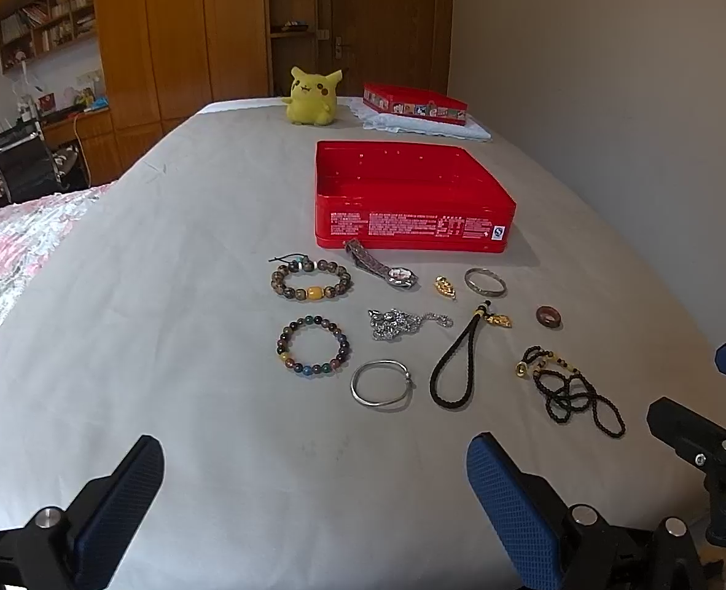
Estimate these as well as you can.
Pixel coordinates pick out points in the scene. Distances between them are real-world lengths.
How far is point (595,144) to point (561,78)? roughly 38 centimeters
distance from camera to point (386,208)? Its depth is about 43 centimeters.
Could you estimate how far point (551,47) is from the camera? 133 centimeters or so.
